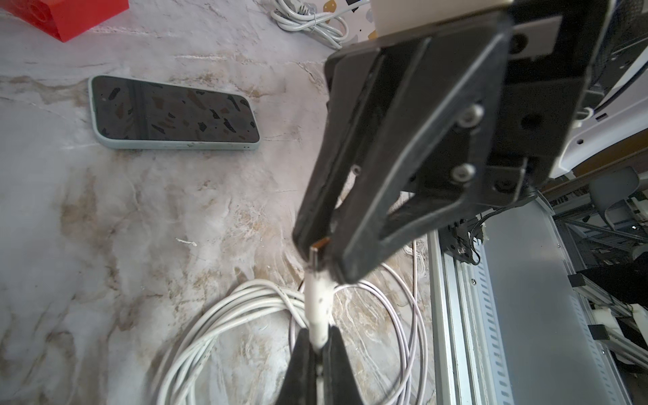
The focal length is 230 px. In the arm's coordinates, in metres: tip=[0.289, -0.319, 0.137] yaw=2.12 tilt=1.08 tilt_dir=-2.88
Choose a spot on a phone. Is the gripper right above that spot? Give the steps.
Phone: at (145, 114)
Where the gripper would land: (251, 348)
Gap right in the image ≈ -0.132 m
Gap up in the image ≈ 0.183 m
Image right, in the arm's axes = (cos(yaw), sin(yaw)) = (cos(2.12), sin(2.12)) = (-0.522, 0.853)
Image up, in the arm's axes = (-sin(yaw), cos(yaw)) = (-0.853, -0.522)
Move = gap right × image right + gap up × image up = -0.132 × (-0.522, 0.853) + 0.183 × (-0.853, -0.522) = (-0.087, -0.208) m
Target = tip + move = (0.289, -0.319) + (-0.087, -0.208) = (0.202, -0.527) m
Distance to move = √((-0.087)² + (-0.208)²) = 0.225 m
Lined up (within 0.02 m)? 0.225 ≥ 0.02, so no
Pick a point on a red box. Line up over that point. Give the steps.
Red box: at (64, 17)
Where the gripper would land: (251, 348)
Gap right in the image ≈ -0.215 m
Gap up in the image ≈ 0.249 m
Image right, in the arm's axes = (cos(yaw), sin(yaw)) = (cos(2.12), sin(2.12)) = (-0.522, 0.853)
Image up, in the arm's axes = (-sin(yaw), cos(yaw)) = (-0.853, -0.522)
Move = gap right × image right + gap up × image up = -0.215 × (-0.522, 0.853) + 0.249 × (-0.853, -0.522) = (-0.100, -0.313) m
Target = tip + move = (0.289, -0.319) + (-0.100, -0.313) = (0.189, -0.632) m
Distance to move = √((-0.100)² + (-0.313)²) = 0.329 m
Already lined up (within 0.02 m)? 0.329 ≥ 0.02, so no
